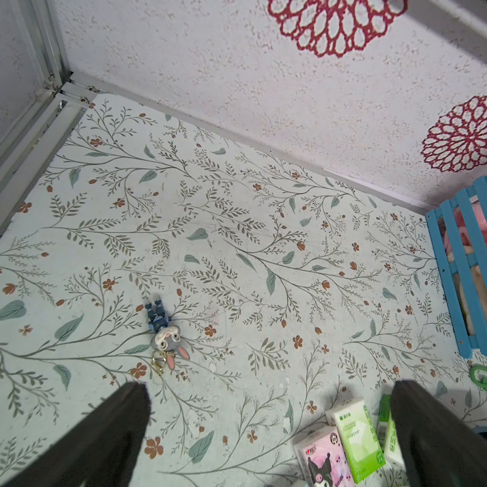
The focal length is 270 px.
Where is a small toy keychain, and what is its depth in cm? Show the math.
Location: (164, 342)
Opposite edges: (150, 303), (173, 369)
Span in pixels = sqrt((173 - 150)^2 + (369 - 303)^2) = 70 px
Physical span: about 8.4 cm
Distance from the camera = focal length * physical span / span in pixels = 270 * 8.4 / 70 = 32.4 cm
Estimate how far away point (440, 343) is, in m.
0.501
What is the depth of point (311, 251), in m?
0.481
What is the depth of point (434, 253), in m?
0.600
